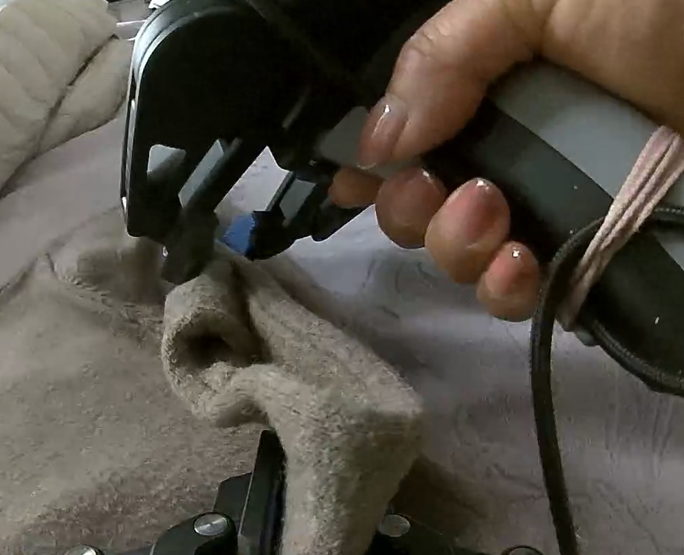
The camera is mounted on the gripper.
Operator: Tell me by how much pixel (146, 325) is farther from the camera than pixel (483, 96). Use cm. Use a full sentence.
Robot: Along the depth axis, pixel (146, 325) lies beyond pixel (483, 96) by 9.6cm.
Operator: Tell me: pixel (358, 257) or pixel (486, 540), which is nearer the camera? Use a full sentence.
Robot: Measured from the camera, the closer of pixel (358, 257) and pixel (486, 540) is pixel (486, 540).
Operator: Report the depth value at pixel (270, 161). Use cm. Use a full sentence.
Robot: Pixel (270, 161) lies at roughly 28.5cm from the camera.
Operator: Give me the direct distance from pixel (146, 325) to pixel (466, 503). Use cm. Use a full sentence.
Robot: Between pixel (146, 325) and pixel (466, 503), the distance is 15.4cm.
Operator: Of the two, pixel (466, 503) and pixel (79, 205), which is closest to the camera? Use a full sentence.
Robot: Between pixel (79, 205) and pixel (466, 503), the nearer to the camera turns out to be pixel (466, 503).
